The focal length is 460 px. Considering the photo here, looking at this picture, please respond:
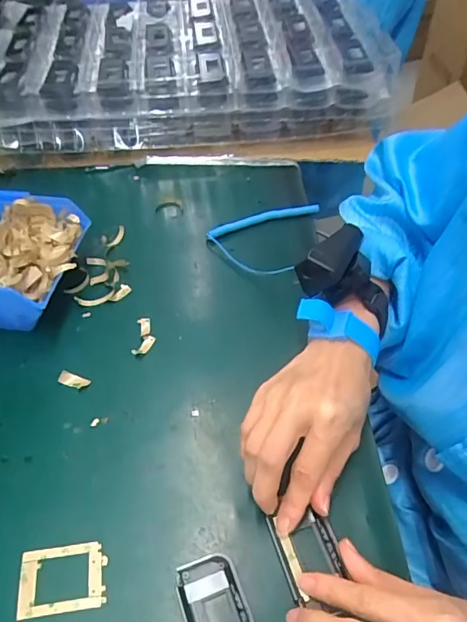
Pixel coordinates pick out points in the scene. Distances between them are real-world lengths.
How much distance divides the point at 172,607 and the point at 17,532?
11.9 cm

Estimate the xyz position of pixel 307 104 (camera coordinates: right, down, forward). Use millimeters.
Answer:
(89, -248, 577)

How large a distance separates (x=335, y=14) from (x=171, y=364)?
0.556 m

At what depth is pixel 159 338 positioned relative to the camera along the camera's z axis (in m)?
0.416

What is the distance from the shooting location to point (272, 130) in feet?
1.952

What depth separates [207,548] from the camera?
299 mm

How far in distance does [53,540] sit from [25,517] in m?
0.028

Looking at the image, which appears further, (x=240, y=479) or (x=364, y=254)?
(x=364, y=254)

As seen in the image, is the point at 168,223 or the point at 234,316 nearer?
the point at 234,316

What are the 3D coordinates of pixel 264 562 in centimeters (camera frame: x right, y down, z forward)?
(2.0, 16.6, 29.3)

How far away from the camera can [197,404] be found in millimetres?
372

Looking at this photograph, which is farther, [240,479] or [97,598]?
[240,479]

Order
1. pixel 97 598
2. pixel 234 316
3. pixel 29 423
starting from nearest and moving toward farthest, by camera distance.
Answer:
pixel 97 598 < pixel 29 423 < pixel 234 316

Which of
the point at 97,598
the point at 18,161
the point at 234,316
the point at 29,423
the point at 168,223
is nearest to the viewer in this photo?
the point at 97,598

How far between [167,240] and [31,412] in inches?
9.20

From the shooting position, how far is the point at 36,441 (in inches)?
13.79

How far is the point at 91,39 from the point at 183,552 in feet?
2.106

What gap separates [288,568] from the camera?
28.5 centimetres

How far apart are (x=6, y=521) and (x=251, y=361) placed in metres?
0.223

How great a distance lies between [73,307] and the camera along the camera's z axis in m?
0.436

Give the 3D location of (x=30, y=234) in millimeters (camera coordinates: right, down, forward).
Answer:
(-188, -71, 427)

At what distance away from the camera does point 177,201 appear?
0.549m

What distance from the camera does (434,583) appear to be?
1.169 feet
